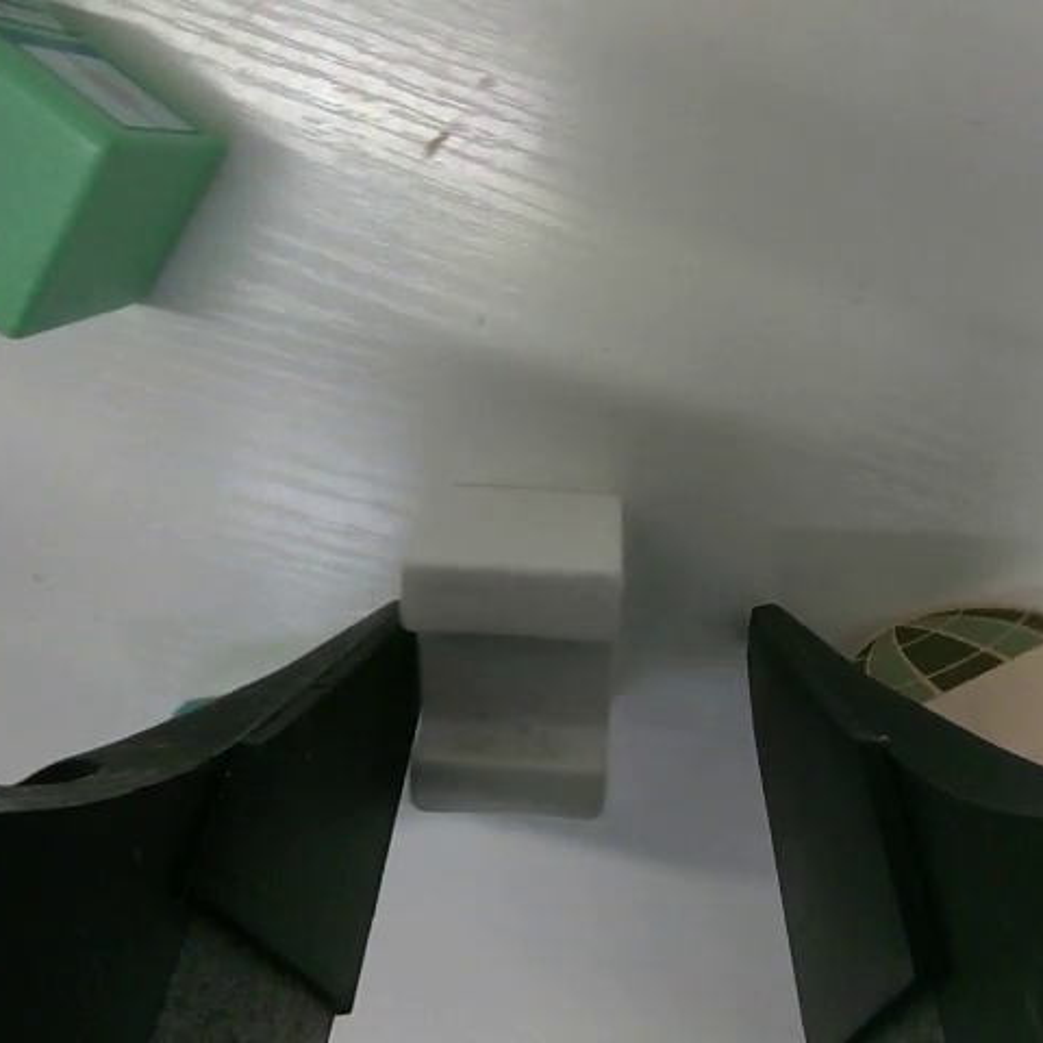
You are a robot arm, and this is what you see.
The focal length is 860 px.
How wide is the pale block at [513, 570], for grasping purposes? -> 30 millimetres
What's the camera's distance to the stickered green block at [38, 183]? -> 95 millimetres
